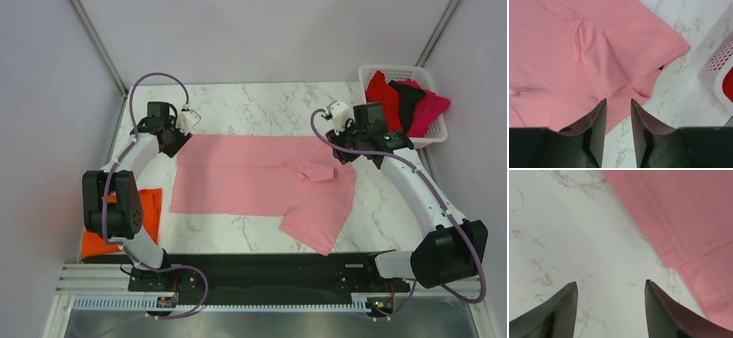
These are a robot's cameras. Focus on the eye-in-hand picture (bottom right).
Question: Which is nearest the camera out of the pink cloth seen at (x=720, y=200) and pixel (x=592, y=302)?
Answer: The pink cloth seen at (x=720, y=200).

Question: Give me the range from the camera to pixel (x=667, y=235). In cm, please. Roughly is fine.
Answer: 21cm.

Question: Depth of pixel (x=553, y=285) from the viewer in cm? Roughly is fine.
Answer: 28cm.

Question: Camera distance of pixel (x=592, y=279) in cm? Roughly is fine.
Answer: 26cm.

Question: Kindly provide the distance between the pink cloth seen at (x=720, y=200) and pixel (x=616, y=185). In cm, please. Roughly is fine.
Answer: 9cm.

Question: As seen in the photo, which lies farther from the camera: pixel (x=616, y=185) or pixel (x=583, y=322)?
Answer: Pixel (x=583, y=322).

